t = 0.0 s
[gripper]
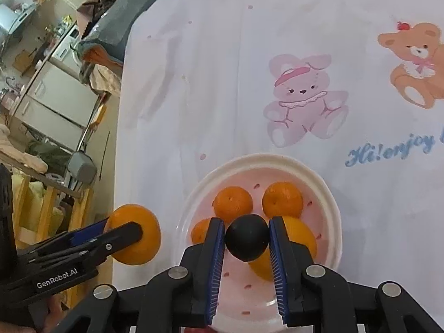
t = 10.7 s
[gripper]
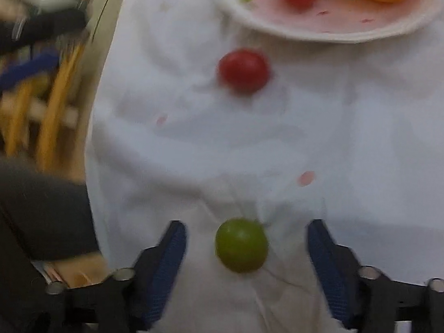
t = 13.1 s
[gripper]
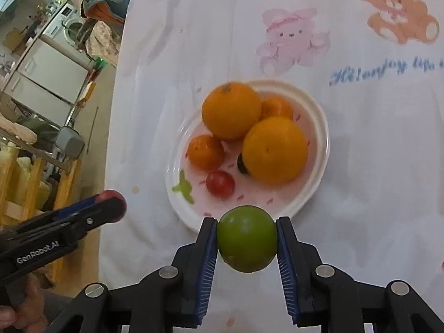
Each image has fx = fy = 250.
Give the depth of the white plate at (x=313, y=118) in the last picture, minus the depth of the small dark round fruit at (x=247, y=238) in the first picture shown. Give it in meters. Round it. 0.14 m
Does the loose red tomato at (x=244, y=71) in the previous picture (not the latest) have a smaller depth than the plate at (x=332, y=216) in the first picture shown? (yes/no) Yes
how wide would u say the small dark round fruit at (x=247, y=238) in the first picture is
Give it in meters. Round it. 0.02 m
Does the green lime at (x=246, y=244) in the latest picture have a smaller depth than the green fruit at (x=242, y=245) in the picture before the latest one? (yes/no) Yes
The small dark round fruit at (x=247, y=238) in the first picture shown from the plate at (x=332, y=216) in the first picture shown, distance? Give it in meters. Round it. 0.13 m
